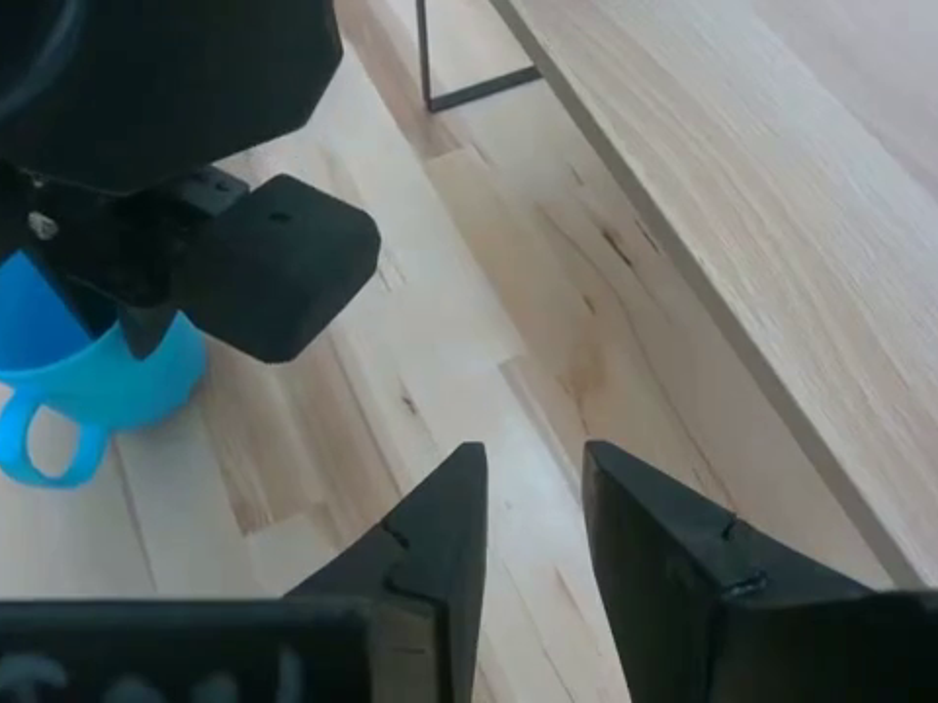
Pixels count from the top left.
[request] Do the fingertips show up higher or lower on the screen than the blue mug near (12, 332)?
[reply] lower
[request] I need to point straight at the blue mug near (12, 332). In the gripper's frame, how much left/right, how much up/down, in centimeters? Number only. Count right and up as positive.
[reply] (-21.0, -3.1)
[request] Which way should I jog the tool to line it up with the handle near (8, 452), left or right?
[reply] left
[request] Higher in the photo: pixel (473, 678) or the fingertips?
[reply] the fingertips
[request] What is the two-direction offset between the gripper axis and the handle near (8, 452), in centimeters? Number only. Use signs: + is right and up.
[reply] (-19.3, -6.7)
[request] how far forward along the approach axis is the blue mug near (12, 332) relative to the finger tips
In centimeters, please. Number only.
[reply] 16.2
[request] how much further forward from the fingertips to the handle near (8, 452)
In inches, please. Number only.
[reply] 4.8
